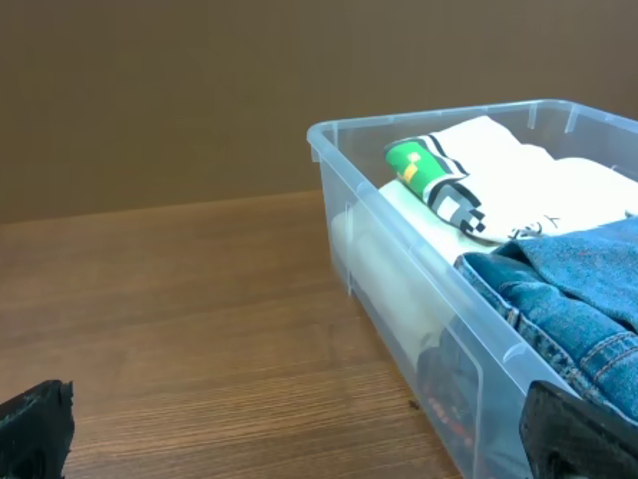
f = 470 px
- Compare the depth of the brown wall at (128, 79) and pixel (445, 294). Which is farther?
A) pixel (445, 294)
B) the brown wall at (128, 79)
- B
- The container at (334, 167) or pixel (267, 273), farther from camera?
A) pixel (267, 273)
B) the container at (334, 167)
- A
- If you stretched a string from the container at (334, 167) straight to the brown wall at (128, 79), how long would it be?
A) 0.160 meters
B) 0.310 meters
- B
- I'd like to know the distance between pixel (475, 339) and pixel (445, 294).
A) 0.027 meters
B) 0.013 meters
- A
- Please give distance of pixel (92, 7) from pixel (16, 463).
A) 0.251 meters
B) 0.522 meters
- B
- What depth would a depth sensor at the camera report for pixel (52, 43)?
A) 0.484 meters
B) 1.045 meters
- A
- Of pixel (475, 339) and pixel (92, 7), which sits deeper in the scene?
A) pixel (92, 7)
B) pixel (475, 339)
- A
